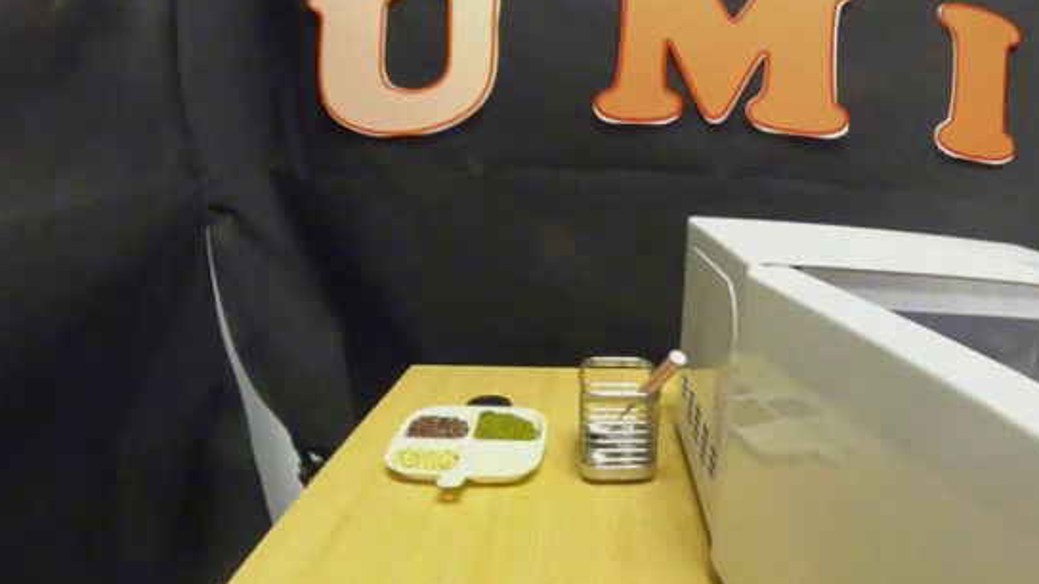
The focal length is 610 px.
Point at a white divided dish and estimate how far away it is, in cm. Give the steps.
Location: (491, 460)
Endpoints: (388, 448), (545, 448)
Size in pixels = 545 - 388 = 157 px
Physical size ~ 16.5 cm
Distance = focal length * physical size / size in pixels = 610 * 16.5 / 157 = 64.1 cm
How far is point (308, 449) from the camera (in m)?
1.119
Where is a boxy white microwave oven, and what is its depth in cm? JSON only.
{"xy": [940, 394], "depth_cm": 20.5}
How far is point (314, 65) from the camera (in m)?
0.773
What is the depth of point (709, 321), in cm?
48.7
